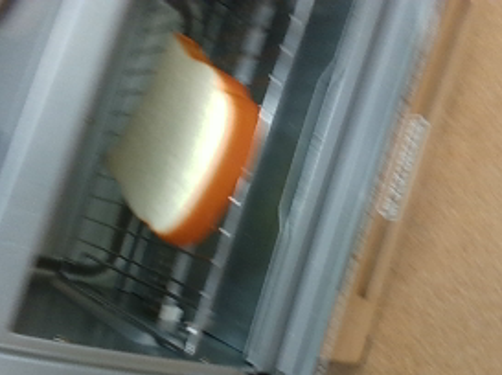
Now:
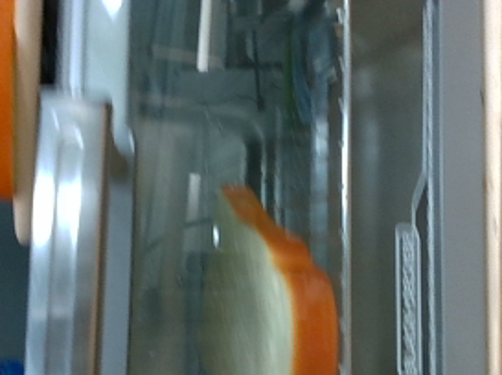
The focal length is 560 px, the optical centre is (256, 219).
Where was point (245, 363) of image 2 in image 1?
[166, 164]
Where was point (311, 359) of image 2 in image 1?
[231, 156]
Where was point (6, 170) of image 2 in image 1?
out of view
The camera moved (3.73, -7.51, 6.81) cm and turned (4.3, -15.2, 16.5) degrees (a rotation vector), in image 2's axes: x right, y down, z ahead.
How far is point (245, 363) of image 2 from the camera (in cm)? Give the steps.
In image 1: (166, 164)
Lens distortion: small
Without the rotation = (166, 164) rotated by (-4.3, 15.2, -16.5) degrees = (308, 212)
Disparity in y = 212 - 363 = -151 px
Pixels from centre = 212 - 219 = -7 px
Depth = (focal length · move down - pixels from centre · move ahead) / disparity = (560 · (-7.51) - (-7) · 6.81) / (-151) = (-4205.6 - (-47.67)) / (-151) = -4157.93 / (-151) = 27.5 cm
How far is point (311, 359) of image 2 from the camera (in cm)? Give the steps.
In image 1: (231, 156)
Lens distortion: small
Without the rotation = (231, 156) rotated by (-4.3, 15.2, -16.5) degrees = (368, 185)
Disparity in y = 185 - 359 = -174 px
Pixels from centre = 185 - 219 = -34 px
Depth = (focal length · move down - pixels from centre · move ahead) / disparity = (560 · (-7.51) - (-34) · 6.81) / (-174) = (-4205.6 - (-231.54)) / (-174) = -3974.06 / (-174) = 22.8 cm
